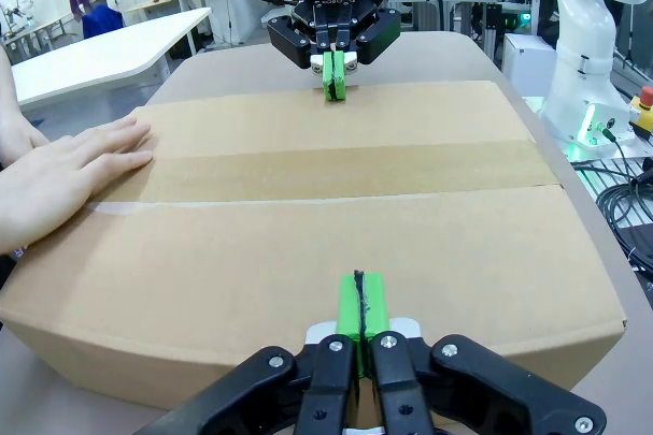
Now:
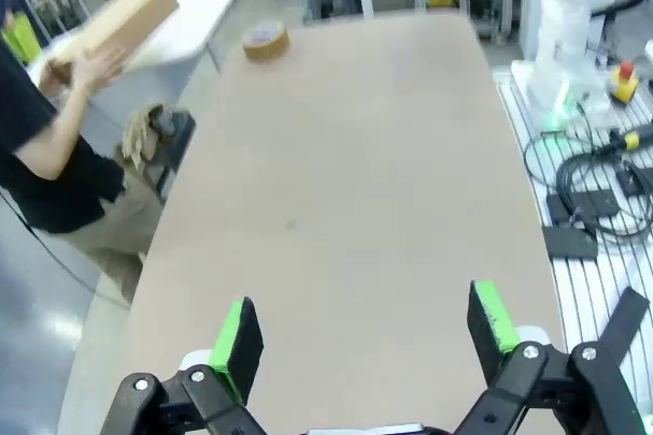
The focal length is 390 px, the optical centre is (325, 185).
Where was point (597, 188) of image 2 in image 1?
[641, 224]
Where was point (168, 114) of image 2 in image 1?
hidden
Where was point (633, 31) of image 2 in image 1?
hidden
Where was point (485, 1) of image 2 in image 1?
hidden
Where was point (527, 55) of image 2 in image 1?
hidden
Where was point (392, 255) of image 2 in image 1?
hidden
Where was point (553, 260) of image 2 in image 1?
hidden
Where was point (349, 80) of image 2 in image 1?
hidden
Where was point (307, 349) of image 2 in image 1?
out of view
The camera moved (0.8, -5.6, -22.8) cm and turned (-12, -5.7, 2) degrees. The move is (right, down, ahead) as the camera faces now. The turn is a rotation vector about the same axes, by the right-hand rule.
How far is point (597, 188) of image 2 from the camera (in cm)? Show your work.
Match in image 1: (641, 224)
Lens distortion: too large to triangulate
Depth by eye ≈ 64.5 cm
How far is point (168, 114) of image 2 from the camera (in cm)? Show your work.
Match in image 1: hidden, so can't triangulate
Depth by eye ≈ 156.8 cm
